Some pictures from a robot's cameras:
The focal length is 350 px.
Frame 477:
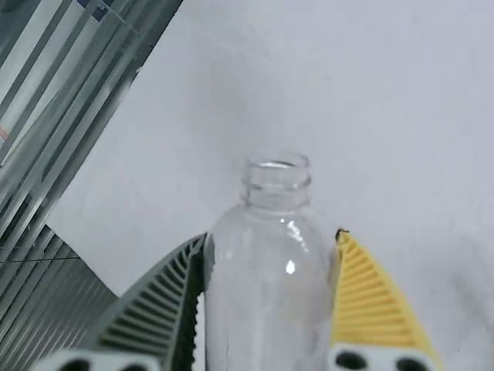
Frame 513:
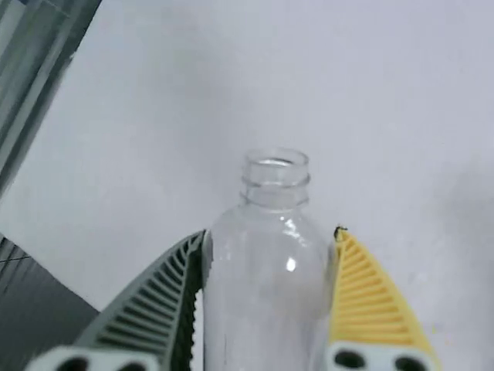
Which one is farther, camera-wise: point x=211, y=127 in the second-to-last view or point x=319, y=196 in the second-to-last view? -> Point x=211, y=127 in the second-to-last view
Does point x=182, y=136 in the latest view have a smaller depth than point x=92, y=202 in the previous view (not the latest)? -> Yes
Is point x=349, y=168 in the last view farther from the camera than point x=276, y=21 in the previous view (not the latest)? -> No
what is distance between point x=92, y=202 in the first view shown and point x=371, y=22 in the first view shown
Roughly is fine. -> 0.33 m
